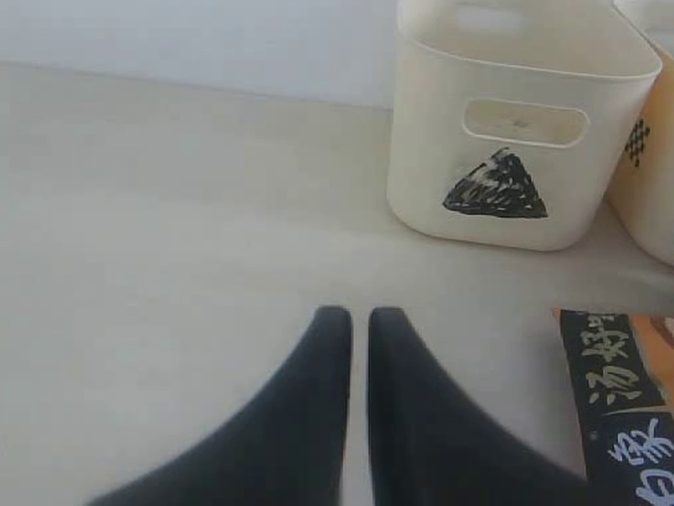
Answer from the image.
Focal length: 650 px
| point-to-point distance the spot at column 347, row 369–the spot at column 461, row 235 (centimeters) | 39 |
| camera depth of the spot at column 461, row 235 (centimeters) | 47 |
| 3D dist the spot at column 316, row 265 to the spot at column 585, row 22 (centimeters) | 33 |
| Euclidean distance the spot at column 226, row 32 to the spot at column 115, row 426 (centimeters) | 42 |
